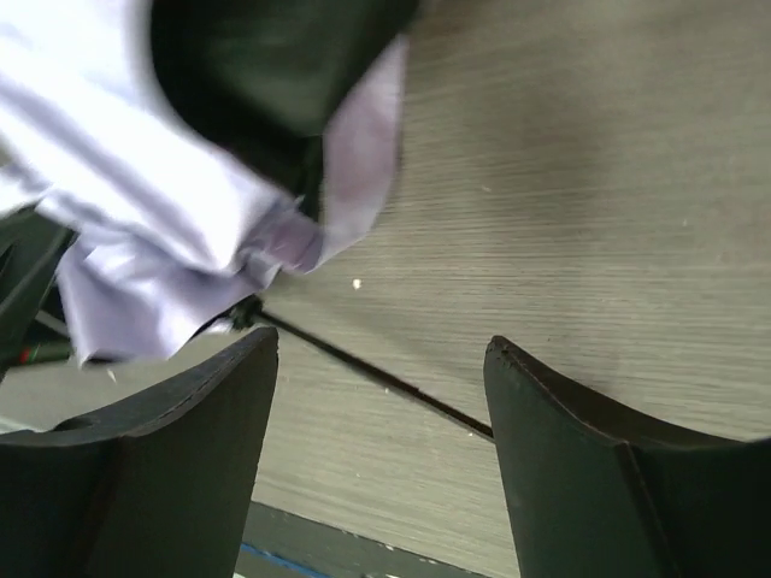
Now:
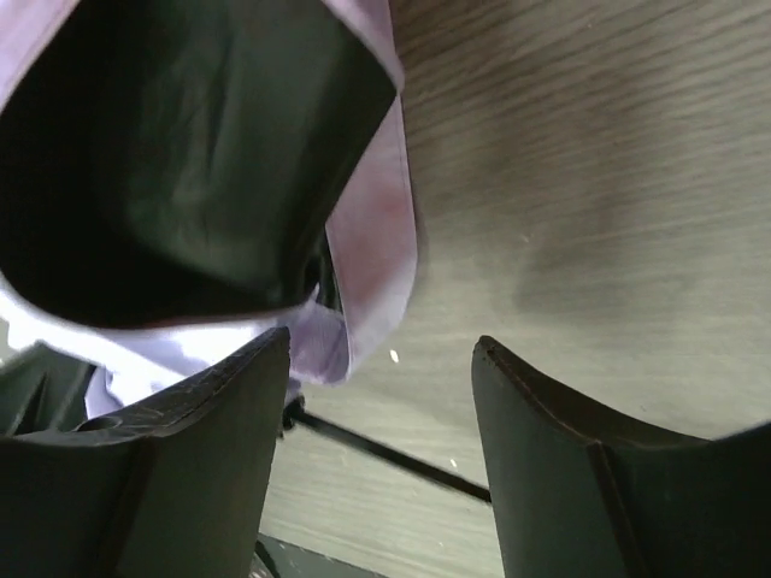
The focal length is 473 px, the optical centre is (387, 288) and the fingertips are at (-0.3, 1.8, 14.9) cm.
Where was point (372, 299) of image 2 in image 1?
[350, 204]
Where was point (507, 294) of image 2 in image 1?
[464, 233]
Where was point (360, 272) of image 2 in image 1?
[346, 178]
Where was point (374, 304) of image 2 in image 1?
[350, 208]
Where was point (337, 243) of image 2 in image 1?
[332, 150]
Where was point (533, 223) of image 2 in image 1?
[494, 176]
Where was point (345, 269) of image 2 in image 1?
[334, 172]
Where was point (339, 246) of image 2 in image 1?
[332, 153]
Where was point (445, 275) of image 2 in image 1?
[415, 212]
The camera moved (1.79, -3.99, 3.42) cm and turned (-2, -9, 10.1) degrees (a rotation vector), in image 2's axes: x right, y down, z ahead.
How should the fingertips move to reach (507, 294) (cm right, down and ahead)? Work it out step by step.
Match in image 1: (464, 233)
Lens distortion: small
Without the rotation = (464, 233) rotated by (2, 9, -10.1) degrees = (530, 194)
Shift in y = 194 - 294 = -100 px
Pixels from centre = 194 - 288 = -94 px
Depth = (focal length * move down - pixels from centre * move ahead) / shift = (473 * (-3.99) - (-94) * 3.42) / (-100) = (-1887.27 - (-321.48)) / (-100) = -1565.79 / (-100) = 15.7 cm
Right of the camera = (x - centre x) * depth / focal length = (507 - 387) * 15.7 / 473 = 4.0 cm
Down from the camera = (y - centre y) * depth / focal length = (294 - 288) * 15.7 / 473 = 0.2 cm
Offset = (right, down, depth) - fingertips = (4.0, 0.2, 15.7) - (-0.3, 1.8, 14.9) = (4.3, -1.6, 0.8) cm
Between the fingers? no
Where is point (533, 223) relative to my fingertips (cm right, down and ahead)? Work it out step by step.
Match in image 1: (494, 176)
Lens distortion: small
Without the rotation = (494, 176) rotated by (2, 9, -10.1) degrees = (552, 128)
Shift in y = 128 - 223 = -95 px
Pixels from centre = 128 - 288 = -160 px
Depth = (focal length * move down - pixels from centre * move ahead) / shift = (473 * (-3.99) - (-160) * 3.42) / (-95) = (-1887.27 - (-547.2)) / (-95) = -1340.07 / (-95) = 14.1 cm
Right of the camera = (x - centre x) * depth / focal length = (533 - 387) * 14.1 / 473 = 4.4 cm
Down from the camera = (y - centre y) * depth / focal length = (223 - 288) * 14.1 / 473 = -1.9 cm
Offset = (right, down, depth) - fingertips = (4.4, -1.9, 14.1) - (-0.3, 1.8, 14.9) = (4.7, -3.7, -0.8) cm
Between the fingers? no
